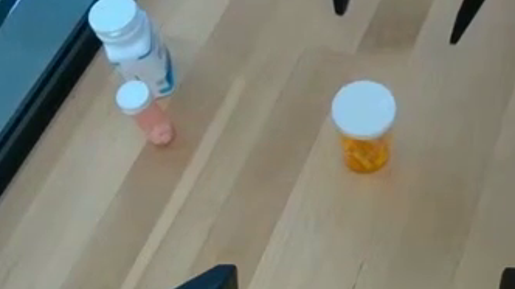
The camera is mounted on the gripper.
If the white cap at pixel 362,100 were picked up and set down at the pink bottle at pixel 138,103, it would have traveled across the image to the left.
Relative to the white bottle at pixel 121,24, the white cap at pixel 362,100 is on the right in the image.
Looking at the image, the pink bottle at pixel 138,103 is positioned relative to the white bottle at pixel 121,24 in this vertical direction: down.
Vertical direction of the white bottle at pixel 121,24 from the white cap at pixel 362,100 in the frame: up
